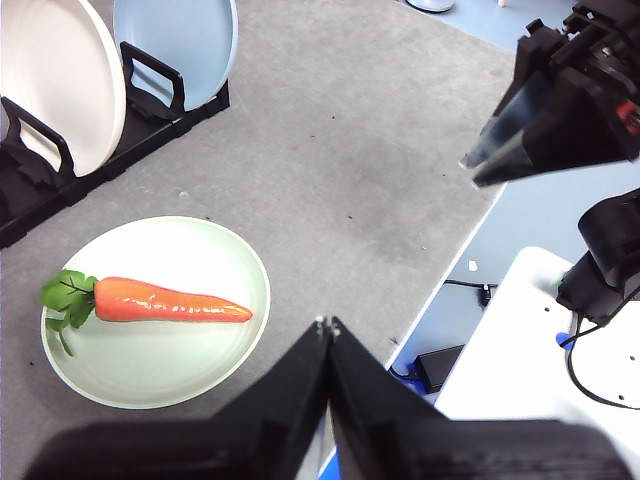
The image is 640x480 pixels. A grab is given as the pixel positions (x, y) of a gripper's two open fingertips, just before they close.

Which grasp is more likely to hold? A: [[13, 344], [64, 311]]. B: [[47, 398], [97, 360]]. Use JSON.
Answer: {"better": "B", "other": "finger_hits_object"}

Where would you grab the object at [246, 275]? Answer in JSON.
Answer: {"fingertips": [[51, 376], [80, 362]]}

